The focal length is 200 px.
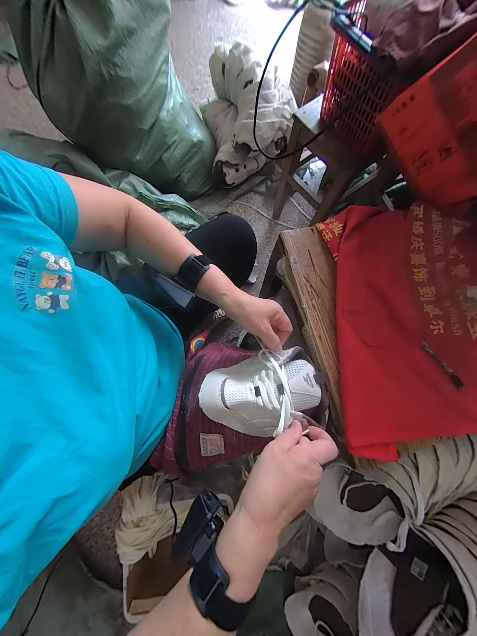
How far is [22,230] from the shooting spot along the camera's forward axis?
18.5 centimetres

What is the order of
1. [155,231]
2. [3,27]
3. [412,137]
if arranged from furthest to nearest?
[3,27], [412,137], [155,231]

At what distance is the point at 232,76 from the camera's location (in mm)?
751

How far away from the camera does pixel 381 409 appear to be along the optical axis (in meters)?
0.315

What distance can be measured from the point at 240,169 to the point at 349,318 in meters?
0.868

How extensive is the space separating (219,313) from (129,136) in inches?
25.02

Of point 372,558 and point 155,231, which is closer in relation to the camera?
point 155,231

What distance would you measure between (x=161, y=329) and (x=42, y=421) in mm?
219

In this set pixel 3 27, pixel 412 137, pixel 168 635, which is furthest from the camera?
pixel 3 27

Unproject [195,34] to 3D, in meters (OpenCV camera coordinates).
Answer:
(-0.259, -1.709, 1.233)

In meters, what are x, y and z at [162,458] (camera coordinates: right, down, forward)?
(-0.128, 0.237, 0.345)

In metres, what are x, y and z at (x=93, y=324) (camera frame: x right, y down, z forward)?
(-0.150, 0.006, 0.212)

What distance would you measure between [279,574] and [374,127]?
116.1cm

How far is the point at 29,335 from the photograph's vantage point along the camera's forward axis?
0.175 meters

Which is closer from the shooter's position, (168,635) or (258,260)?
(168,635)

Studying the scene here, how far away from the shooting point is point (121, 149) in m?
0.666

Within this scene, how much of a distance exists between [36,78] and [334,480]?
1.277 m

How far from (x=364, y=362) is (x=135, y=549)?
2.402 feet

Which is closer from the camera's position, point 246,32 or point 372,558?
point 372,558

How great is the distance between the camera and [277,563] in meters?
0.588

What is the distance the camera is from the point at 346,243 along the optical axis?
37.3 cm

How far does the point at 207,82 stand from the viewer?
1112 mm

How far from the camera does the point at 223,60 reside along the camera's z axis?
2.400 feet
